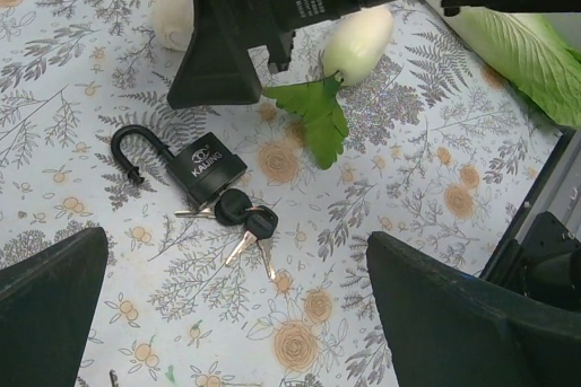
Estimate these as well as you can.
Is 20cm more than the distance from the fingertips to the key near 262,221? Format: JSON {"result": false}
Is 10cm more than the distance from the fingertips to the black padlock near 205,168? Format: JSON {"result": false}
